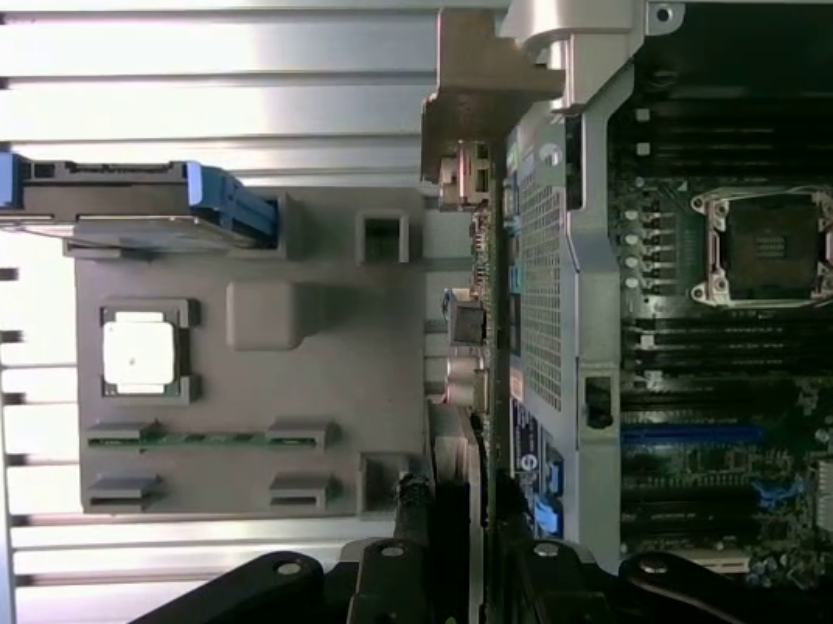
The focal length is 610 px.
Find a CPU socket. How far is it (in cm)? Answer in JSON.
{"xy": [770, 235], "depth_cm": 37.9}
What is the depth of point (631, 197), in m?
0.377
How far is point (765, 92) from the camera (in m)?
0.367
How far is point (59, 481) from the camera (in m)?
0.395
